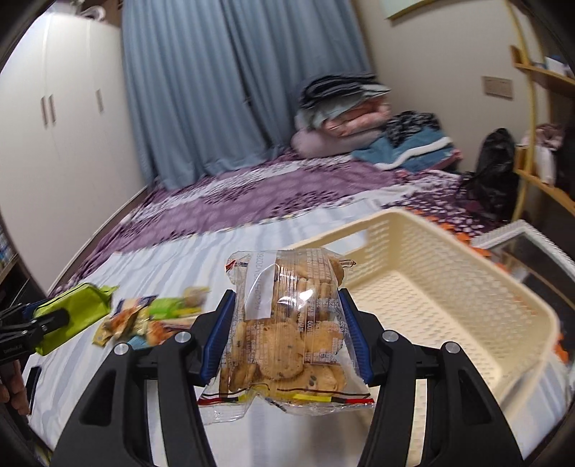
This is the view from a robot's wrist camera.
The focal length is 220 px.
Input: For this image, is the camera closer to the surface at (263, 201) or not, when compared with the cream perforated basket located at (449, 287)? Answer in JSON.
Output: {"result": false}
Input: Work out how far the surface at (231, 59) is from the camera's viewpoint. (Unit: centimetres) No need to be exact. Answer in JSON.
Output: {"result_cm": 108}
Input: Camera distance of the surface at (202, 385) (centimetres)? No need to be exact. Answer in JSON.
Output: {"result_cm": 6}
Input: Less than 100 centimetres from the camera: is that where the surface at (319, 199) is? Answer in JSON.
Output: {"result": true}
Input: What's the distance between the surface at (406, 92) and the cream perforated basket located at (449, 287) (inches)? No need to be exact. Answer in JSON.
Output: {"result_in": 56}
